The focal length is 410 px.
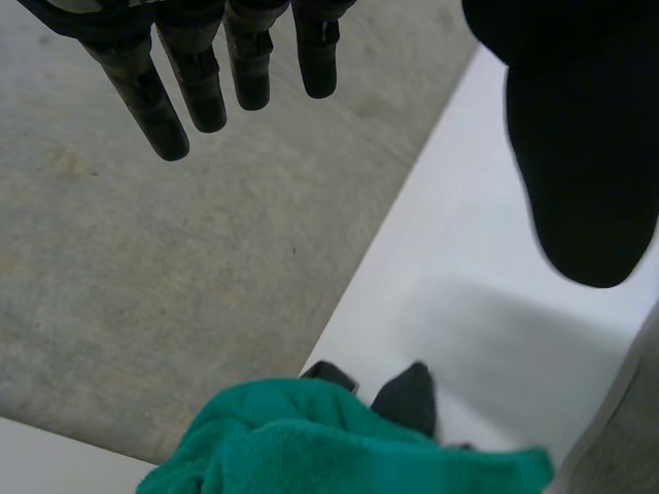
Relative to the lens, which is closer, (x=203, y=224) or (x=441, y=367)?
(x=441, y=367)

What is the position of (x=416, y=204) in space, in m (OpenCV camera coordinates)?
(0.118, -0.063, 0.554)

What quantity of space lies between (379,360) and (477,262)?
15.1cm

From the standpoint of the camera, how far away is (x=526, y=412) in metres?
0.264

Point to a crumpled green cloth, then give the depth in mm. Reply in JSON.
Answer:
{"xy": [341, 449], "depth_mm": 256}

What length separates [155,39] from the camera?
0.505 metres

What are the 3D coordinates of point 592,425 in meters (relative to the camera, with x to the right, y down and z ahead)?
(0.149, 0.100, 0.227)

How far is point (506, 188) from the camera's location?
39.7 cm

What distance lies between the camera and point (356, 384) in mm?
458

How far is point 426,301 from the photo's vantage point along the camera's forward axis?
422 millimetres

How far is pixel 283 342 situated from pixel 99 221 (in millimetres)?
300

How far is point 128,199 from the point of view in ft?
1.701

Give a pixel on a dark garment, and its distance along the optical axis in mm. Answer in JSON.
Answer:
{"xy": [409, 396], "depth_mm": 317}

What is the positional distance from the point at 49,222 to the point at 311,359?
0.392 meters

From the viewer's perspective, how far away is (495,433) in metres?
0.276

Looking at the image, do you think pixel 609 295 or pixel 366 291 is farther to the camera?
pixel 366 291

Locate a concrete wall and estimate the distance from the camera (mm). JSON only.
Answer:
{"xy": [154, 257], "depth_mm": 538}

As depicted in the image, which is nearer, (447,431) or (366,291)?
(447,431)

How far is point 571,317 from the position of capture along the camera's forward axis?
0.270m

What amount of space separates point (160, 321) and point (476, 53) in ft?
2.043
